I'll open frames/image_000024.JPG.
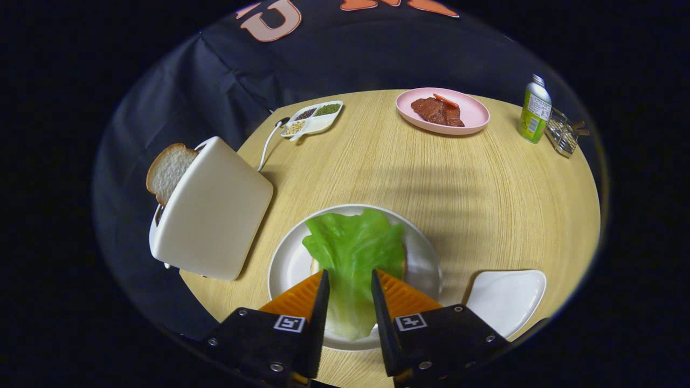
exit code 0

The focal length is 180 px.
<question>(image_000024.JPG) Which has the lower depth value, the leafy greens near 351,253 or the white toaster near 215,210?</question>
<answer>leafy greens</answer>
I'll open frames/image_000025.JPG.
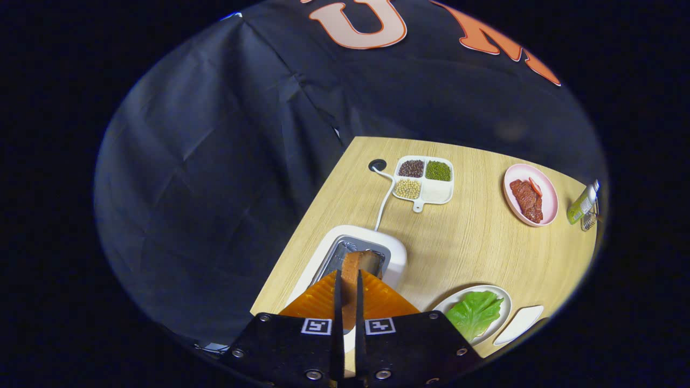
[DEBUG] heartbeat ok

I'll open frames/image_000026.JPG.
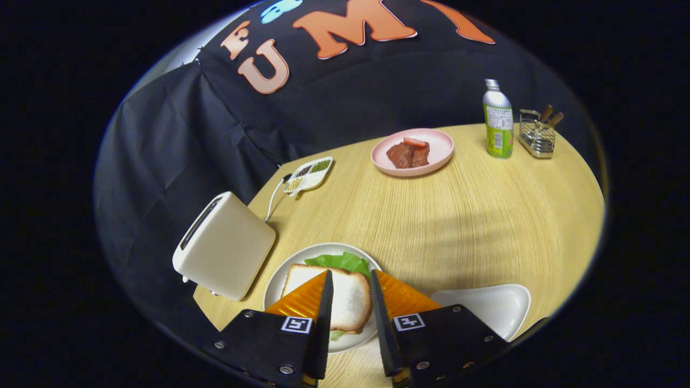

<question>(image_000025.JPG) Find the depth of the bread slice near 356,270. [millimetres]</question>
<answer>150</answer>
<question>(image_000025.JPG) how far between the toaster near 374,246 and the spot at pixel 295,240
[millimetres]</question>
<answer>331</answer>
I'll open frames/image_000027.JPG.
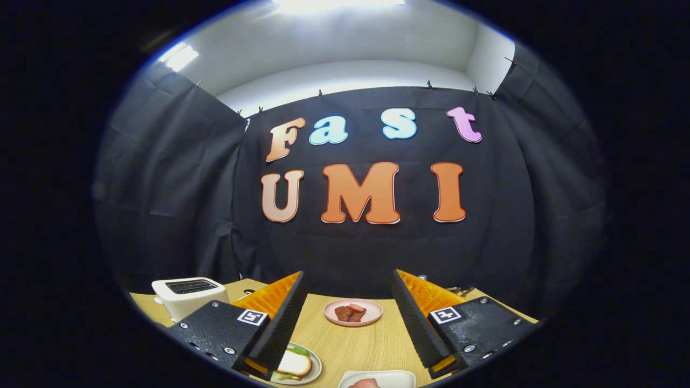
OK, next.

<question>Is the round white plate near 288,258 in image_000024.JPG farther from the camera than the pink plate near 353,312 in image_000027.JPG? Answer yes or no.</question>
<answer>no</answer>
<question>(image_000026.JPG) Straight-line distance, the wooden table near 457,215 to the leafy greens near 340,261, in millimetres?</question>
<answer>198</answer>
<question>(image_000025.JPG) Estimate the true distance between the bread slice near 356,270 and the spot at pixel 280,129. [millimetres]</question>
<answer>822</answer>
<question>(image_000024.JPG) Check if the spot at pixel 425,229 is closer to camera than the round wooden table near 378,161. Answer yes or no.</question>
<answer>yes</answer>
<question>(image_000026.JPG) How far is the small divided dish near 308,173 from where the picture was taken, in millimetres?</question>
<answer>547</answer>
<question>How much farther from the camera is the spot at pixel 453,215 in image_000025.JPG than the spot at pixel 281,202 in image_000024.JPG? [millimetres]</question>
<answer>55</answer>
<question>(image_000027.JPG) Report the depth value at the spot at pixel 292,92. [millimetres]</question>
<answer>1241</answer>
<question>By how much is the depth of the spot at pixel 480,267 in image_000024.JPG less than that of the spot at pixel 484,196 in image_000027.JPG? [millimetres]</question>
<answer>528</answer>
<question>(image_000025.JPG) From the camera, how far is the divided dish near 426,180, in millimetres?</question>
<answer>427</answer>
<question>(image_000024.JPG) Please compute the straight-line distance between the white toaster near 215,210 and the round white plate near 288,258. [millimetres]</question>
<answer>129</answer>
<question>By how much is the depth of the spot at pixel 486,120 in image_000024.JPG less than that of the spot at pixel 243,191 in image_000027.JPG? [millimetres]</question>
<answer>867</answer>
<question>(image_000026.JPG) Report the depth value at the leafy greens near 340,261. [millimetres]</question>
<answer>254</answer>
